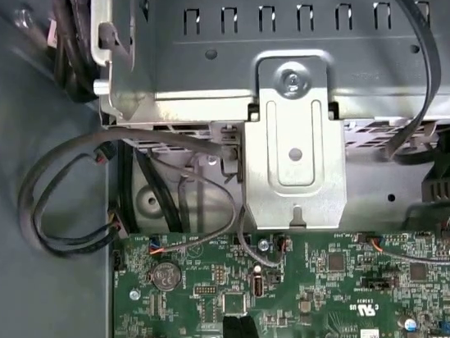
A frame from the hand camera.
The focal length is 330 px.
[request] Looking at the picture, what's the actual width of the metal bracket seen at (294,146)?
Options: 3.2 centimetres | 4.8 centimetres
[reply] 4.8 centimetres
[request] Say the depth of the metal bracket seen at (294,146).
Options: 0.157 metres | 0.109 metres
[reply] 0.157 metres
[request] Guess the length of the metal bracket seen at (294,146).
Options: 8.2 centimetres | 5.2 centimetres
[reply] 8.2 centimetres
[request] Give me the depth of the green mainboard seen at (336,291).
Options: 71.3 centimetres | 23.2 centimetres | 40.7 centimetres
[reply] 23.2 centimetres
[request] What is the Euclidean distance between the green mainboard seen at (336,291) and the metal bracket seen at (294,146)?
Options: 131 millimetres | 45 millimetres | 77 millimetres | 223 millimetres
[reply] 131 millimetres
